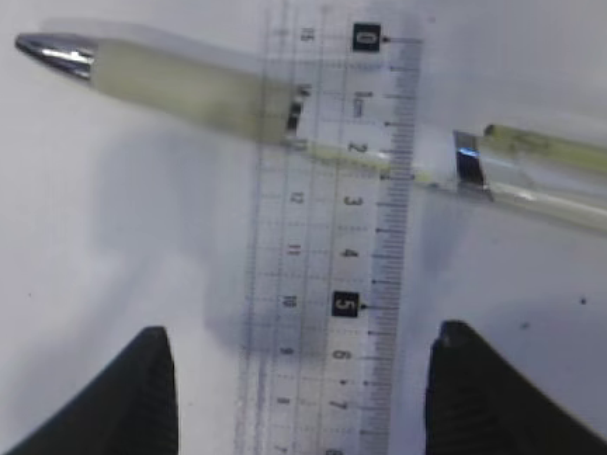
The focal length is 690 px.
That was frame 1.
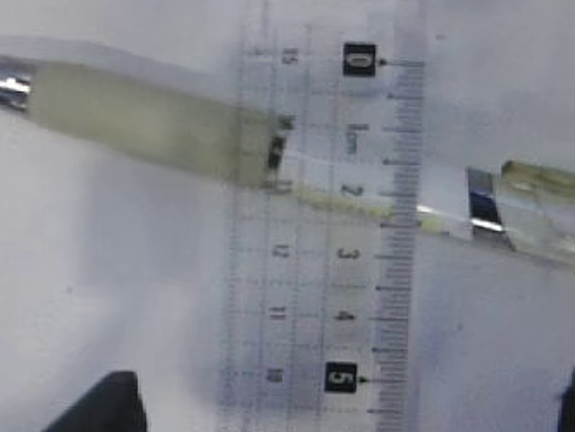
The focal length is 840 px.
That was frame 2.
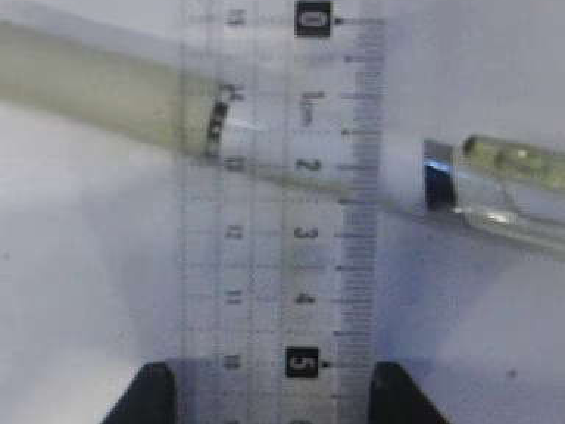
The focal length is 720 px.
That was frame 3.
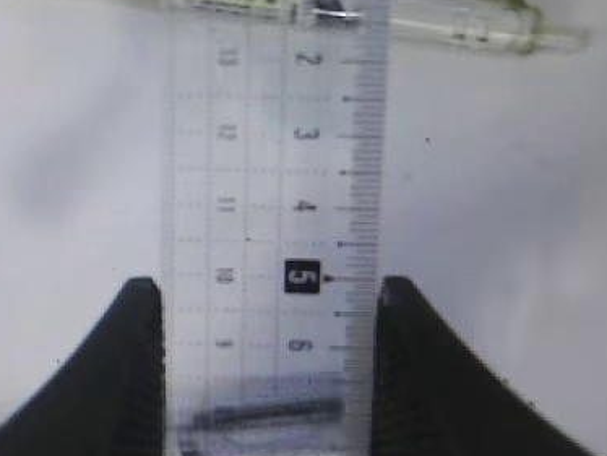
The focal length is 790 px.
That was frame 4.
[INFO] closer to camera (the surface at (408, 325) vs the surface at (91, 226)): The surface at (408, 325).
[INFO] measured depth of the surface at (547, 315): 20.3 cm.
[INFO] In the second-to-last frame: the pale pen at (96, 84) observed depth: 10.7 cm.
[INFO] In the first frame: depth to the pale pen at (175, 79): 13.0 cm.
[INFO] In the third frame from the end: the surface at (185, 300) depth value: 14.8 cm.
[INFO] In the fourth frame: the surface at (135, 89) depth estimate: 18.5 cm.
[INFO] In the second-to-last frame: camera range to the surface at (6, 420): 12.5 cm.
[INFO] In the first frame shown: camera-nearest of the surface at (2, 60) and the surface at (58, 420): The surface at (58, 420).
